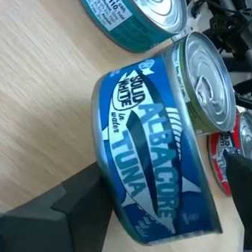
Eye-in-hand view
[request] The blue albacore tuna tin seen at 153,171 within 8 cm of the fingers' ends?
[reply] yes
